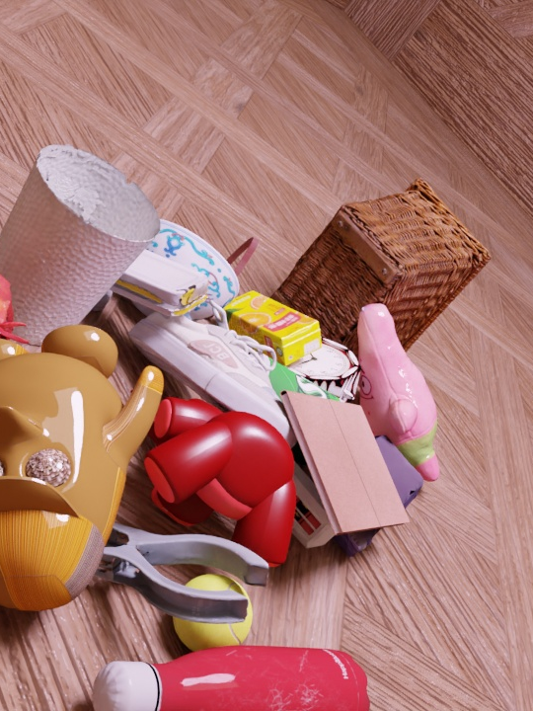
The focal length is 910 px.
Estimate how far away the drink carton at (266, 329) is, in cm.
110.2
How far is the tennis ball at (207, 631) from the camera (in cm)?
74.3
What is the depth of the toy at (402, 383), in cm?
115.8
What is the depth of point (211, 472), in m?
0.77
